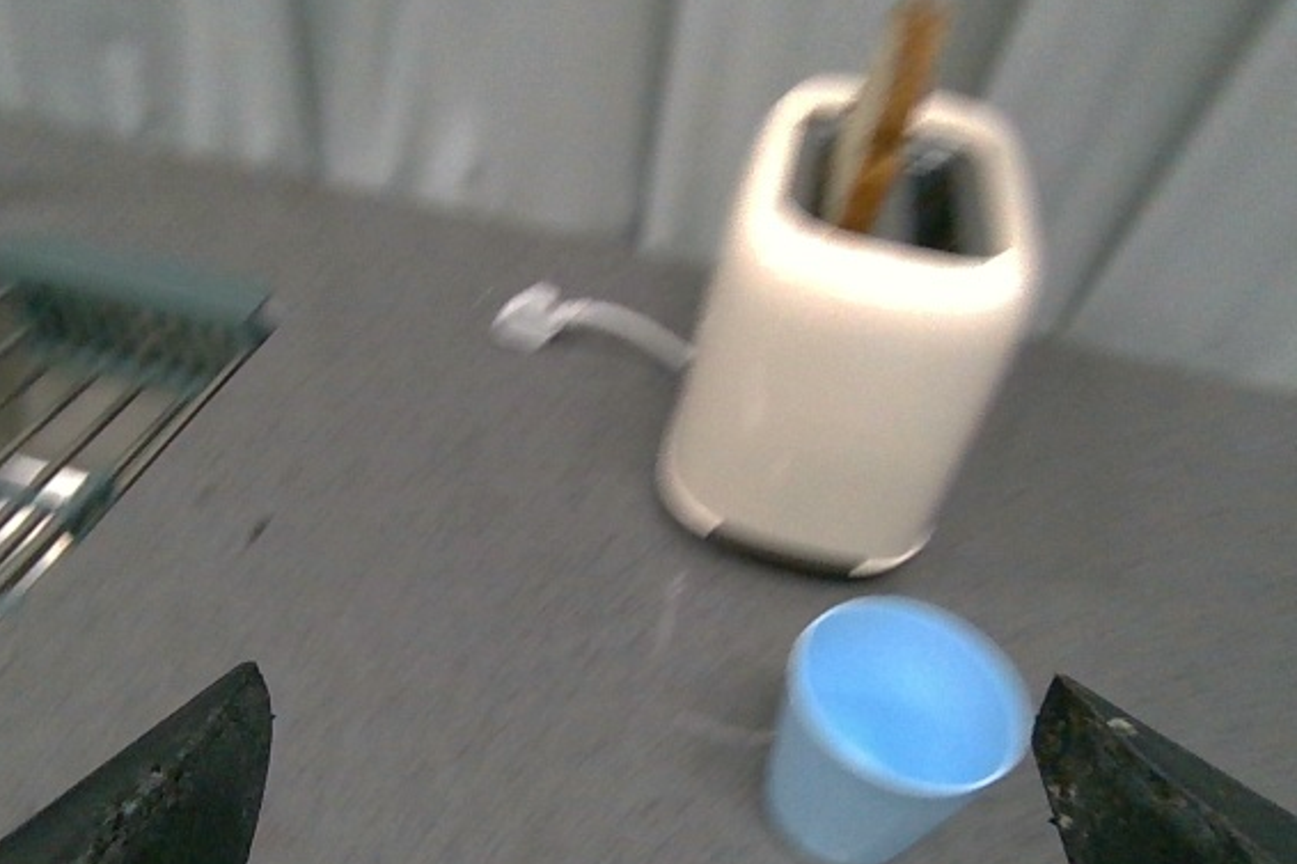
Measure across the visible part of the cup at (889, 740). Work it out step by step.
Real size ≈ 7.7 cm
Endpoints: (807, 631), (948, 818)
Size in pixels = sqrt((948 - 807)^2 + (818 - 631)^2) = 234 px
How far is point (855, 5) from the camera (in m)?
0.54
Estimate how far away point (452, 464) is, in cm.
49.7
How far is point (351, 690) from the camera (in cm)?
38.8
